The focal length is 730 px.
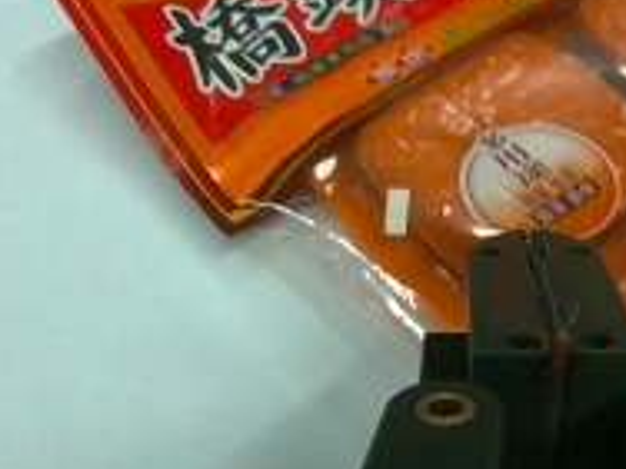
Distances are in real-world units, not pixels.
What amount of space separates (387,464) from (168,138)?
0.440 feet

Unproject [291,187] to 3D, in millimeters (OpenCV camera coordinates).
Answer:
(-4, -11, 175)

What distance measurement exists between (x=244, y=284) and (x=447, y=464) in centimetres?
12.0

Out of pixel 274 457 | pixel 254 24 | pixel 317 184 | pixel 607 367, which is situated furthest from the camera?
pixel 254 24

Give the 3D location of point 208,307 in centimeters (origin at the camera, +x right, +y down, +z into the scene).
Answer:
(-2.3, 1.7, 17.4)

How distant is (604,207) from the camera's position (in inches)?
5.75

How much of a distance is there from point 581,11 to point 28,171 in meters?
0.148

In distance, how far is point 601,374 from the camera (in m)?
0.072

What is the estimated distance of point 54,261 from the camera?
0.187 metres

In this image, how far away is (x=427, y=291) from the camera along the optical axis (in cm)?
15.6

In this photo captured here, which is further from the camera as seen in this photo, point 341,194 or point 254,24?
point 254,24

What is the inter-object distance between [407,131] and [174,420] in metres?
0.082

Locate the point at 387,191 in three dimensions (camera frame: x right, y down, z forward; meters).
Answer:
(0.017, -0.010, 0.164)

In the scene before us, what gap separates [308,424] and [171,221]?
64 mm

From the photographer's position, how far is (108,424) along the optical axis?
0.163 m

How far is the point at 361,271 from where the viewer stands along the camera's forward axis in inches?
6.81

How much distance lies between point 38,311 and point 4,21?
0.100 meters

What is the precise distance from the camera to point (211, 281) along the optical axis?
0.584 feet

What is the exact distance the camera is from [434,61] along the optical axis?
180 mm

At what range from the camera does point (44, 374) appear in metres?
0.172

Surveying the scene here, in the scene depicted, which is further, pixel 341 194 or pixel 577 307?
pixel 341 194

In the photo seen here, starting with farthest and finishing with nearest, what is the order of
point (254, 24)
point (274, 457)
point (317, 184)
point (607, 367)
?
point (254, 24) > point (317, 184) > point (274, 457) > point (607, 367)

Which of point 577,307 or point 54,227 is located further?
point 54,227
